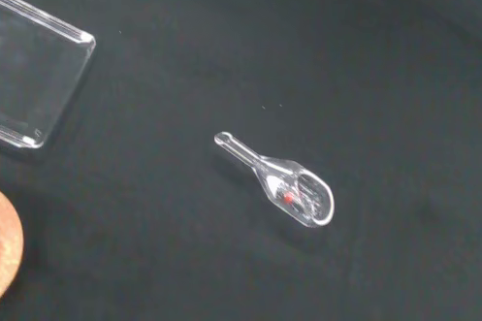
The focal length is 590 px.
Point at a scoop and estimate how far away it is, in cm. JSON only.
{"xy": [286, 187], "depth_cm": 45.9}
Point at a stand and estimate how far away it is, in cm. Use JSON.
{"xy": [27, 64], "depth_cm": 41.1}
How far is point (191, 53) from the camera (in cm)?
48.0
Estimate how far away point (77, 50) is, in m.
0.43
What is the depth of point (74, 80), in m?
0.42
